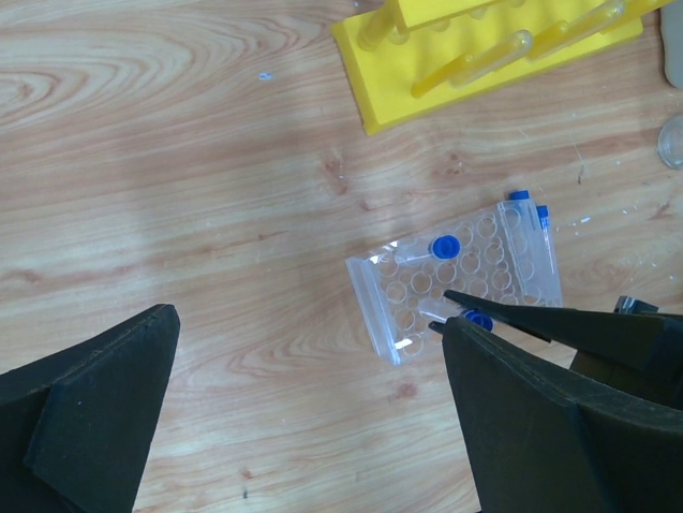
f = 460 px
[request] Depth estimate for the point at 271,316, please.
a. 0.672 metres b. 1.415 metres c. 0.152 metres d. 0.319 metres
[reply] d.
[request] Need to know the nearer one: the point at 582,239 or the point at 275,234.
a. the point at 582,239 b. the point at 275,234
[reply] b.
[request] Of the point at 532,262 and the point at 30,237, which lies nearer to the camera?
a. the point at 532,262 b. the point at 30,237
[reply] b.
